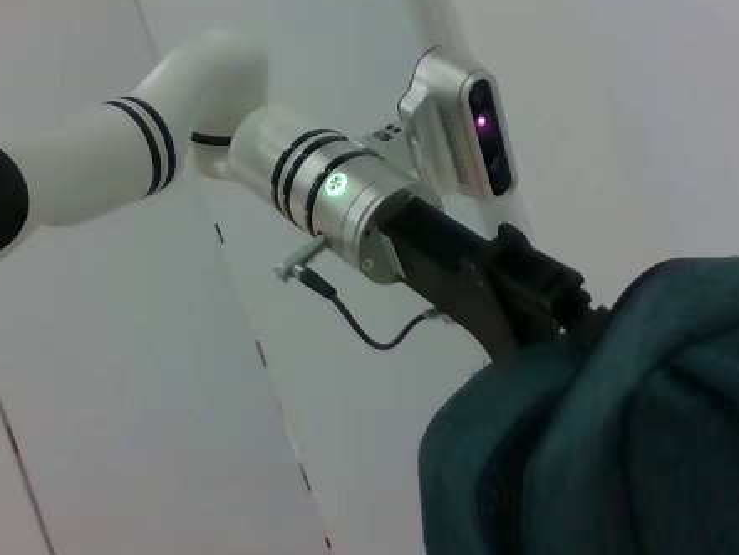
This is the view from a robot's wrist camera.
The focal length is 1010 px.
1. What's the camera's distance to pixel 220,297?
4.9 feet
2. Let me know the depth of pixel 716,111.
2.9 feet
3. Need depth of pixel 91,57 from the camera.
4.8 feet
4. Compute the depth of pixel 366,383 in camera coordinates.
4.8 feet
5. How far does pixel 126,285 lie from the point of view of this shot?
4.8 feet
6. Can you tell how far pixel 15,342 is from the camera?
4.8 feet
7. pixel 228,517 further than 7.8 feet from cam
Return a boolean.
False
